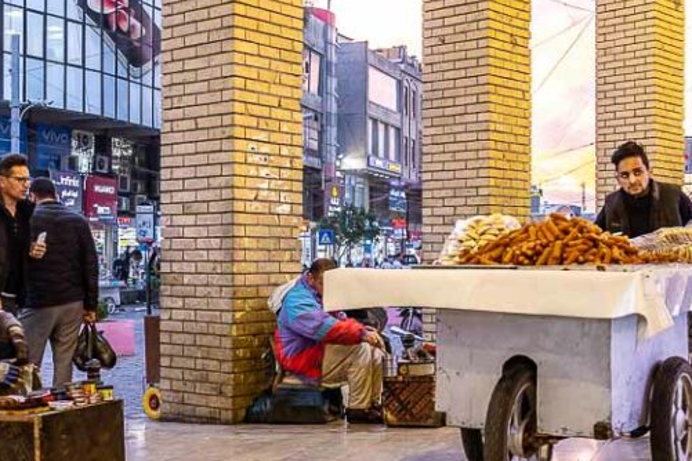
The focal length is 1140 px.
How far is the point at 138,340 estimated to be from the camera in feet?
55.3

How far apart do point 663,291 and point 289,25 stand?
413 centimetres

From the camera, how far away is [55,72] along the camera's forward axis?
3604 centimetres

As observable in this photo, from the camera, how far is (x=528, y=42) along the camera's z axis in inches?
418

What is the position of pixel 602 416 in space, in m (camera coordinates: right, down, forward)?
(1.12, 0.81, 5.03)

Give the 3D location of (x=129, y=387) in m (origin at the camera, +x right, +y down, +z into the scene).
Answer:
(-2.02, 1.46, 10.56)

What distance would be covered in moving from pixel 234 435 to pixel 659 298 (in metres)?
3.42

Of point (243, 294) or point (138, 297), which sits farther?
point (138, 297)

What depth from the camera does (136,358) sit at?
13.4 meters

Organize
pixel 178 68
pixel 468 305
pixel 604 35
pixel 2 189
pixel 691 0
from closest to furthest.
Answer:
pixel 468 305, pixel 2 189, pixel 178 68, pixel 604 35, pixel 691 0

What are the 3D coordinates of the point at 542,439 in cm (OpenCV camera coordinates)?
(90, 96, 528)

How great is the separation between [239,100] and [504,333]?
10.8 feet

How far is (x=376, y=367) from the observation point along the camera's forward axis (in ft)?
26.0

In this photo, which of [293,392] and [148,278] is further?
[148,278]

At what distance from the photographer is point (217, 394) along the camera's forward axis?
7.91 metres

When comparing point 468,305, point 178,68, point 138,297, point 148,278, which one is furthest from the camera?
point 138,297

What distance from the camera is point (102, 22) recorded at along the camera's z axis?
38431mm

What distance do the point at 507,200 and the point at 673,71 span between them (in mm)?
3653

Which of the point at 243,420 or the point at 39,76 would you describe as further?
the point at 39,76

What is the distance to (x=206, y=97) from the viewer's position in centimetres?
803

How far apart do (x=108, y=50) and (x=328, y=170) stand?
1833 centimetres

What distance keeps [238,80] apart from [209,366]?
1.99 m

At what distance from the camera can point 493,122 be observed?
1015 centimetres
